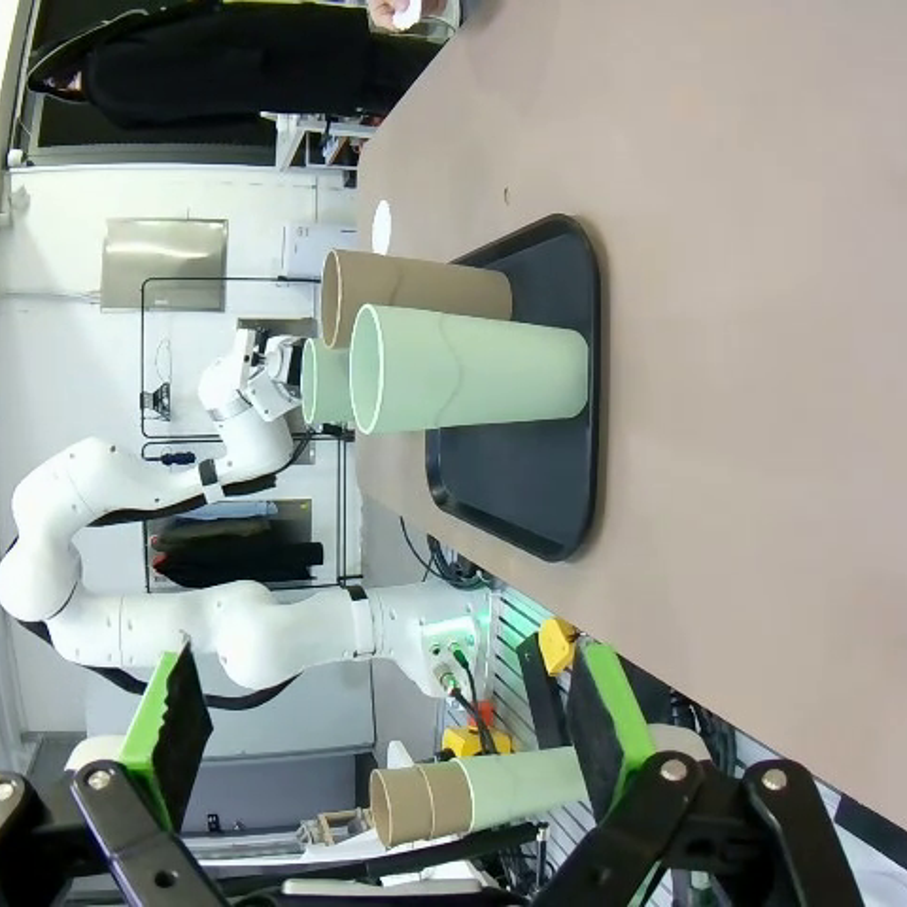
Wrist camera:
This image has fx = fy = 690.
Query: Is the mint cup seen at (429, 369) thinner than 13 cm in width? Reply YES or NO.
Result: YES
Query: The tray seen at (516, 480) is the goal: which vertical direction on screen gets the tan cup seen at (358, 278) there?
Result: down
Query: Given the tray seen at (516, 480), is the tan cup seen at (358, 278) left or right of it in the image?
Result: left
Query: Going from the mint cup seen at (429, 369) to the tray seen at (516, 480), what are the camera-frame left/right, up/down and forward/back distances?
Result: 8.9 cm right, 7.2 cm down, 16.2 cm forward
